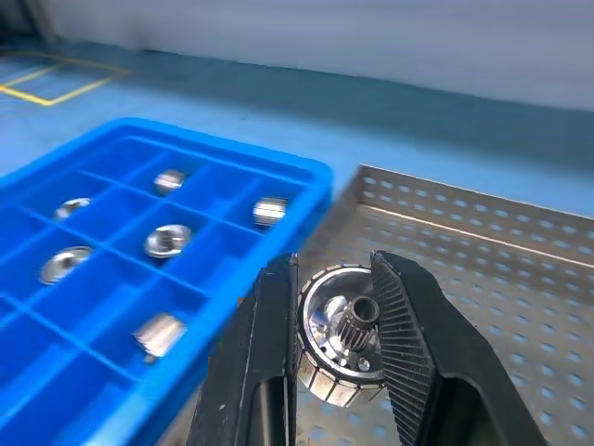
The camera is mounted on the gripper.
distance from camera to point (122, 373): 18.8 cm
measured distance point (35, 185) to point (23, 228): 3.9 cm
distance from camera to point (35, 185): 32.5 cm
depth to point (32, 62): 81.3 cm
